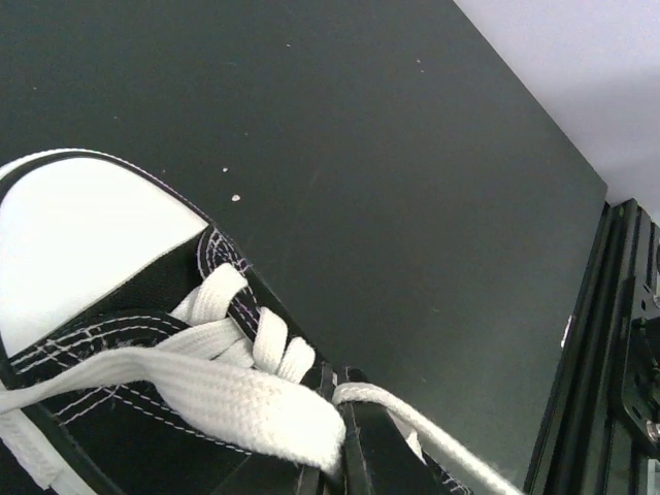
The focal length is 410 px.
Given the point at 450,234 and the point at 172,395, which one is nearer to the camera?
the point at 172,395

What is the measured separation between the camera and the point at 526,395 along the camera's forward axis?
266mm

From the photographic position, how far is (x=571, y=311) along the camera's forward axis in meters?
0.349

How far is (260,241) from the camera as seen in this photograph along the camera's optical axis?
20.7 cm

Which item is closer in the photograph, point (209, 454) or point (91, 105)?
point (209, 454)

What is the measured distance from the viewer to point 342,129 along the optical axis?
11.25 inches

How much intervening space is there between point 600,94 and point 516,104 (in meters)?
0.139

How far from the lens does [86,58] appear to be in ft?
0.649

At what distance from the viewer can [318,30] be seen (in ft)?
1.074

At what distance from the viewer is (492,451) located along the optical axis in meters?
0.229

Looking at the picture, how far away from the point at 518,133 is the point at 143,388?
47.4 cm

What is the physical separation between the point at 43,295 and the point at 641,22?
25.96 inches

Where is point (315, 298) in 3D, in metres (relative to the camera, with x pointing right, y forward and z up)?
(-0.008, 0.209, -0.025)

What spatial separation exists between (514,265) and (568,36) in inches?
15.56

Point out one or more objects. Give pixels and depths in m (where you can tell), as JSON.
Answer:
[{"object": "toe cap", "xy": [72, 237], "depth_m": 0.116}, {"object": "white lace", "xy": [237, 398]}, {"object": "crossed white laces", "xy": [233, 341]}]

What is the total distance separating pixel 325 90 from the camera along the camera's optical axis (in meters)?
0.296

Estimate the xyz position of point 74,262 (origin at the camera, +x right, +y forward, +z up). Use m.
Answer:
(-0.072, 0.114, -0.003)

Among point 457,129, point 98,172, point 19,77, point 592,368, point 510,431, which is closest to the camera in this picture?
point 98,172
